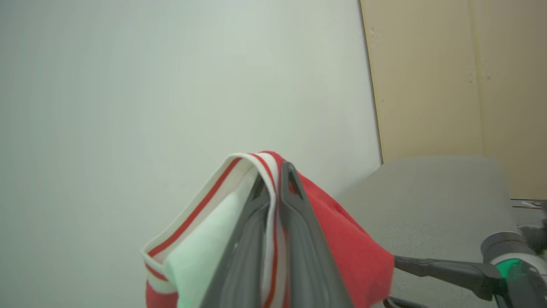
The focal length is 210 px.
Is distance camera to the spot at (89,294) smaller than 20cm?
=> No
